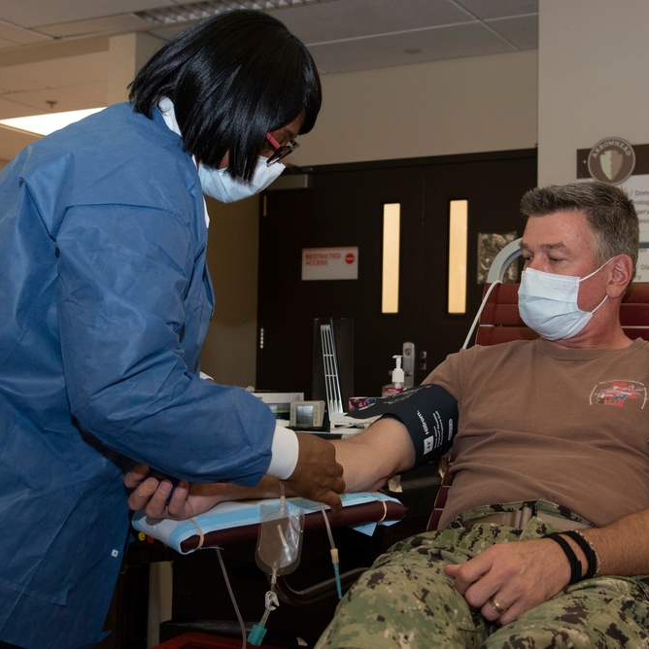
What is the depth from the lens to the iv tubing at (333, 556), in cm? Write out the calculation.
Opposite edges: (324, 505), (342, 597)
Physical span parallel to the image plane ~ 16.0 cm
Span in the image = sqrt((342 - 324)**2 + (597 - 505)**2) = 94 px
Focal length ~ 920 px
Distance = focal length * physical span / span in the image = 920 * 16.0 / 94 = 156.6 cm
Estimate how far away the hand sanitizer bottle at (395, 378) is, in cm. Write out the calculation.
Opposite edges: (401, 355), (388, 396)
Physical span parallel to the image plane ~ 12.7 cm
Span in the image = sqrt((401 - 388)**2 + (396 - 355)**2) = 43 px
Distance = focal length * physical span / span in the image = 920 * 12.7 / 43 = 271.7 cm
